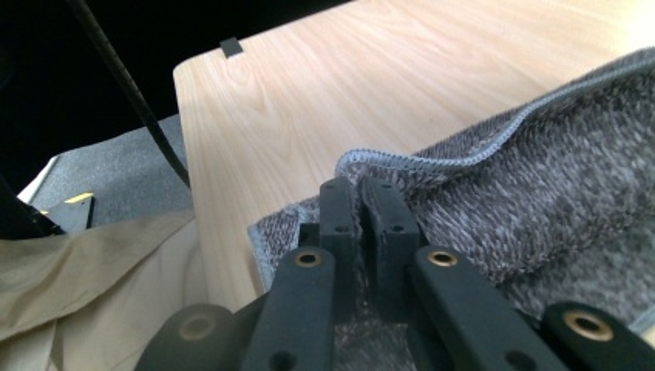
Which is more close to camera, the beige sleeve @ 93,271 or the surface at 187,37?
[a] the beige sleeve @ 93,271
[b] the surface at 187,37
a
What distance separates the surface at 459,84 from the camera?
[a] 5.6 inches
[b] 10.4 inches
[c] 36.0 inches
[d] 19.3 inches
b
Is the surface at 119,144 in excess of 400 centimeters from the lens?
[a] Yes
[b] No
b
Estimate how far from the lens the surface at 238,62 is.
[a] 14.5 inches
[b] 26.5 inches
a
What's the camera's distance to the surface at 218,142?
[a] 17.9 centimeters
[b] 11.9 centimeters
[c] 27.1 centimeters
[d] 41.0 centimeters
c
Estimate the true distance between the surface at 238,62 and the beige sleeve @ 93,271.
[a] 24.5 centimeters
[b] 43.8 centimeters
a
